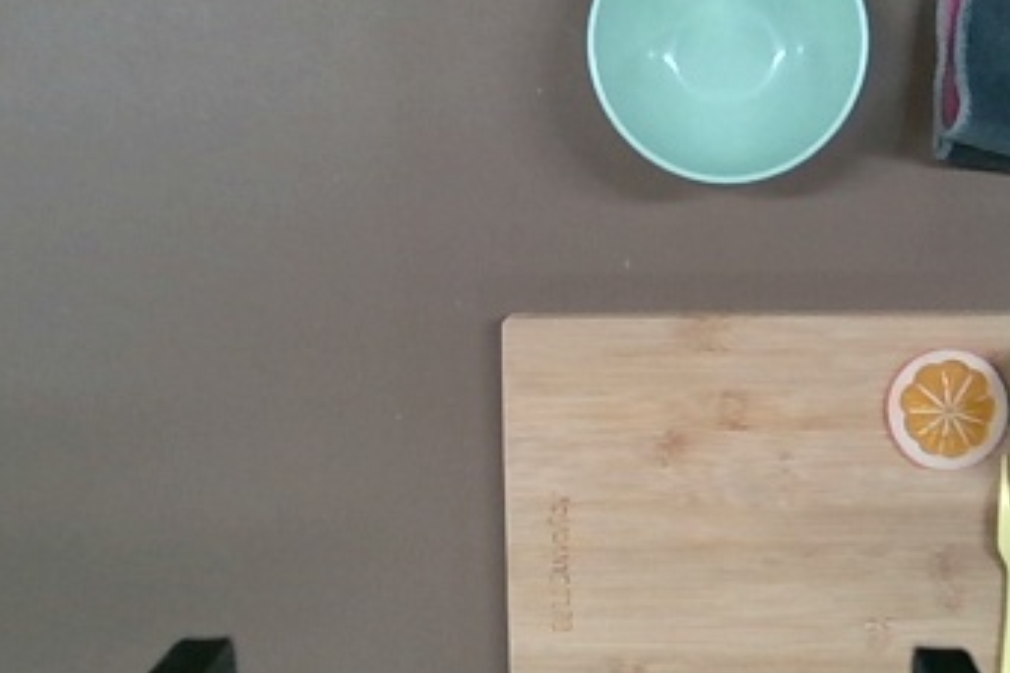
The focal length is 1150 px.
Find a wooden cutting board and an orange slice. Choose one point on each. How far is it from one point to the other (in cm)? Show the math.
Wooden cutting board: at (733, 562), depth ≈ 55.0 cm
Orange slice: at (952, 394), depth ≈ 53.4 cm
Gap across the image ≈ 13.1 cm
Depth gap = 55.0 - 53.4 = 1.6 cm
Total distance = √(gap across the image² + depth gap²) = √(13.1² + 1.6²) = 13.2 cm
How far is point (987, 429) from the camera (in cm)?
53.5
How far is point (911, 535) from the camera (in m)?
0.546
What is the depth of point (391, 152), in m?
0.549
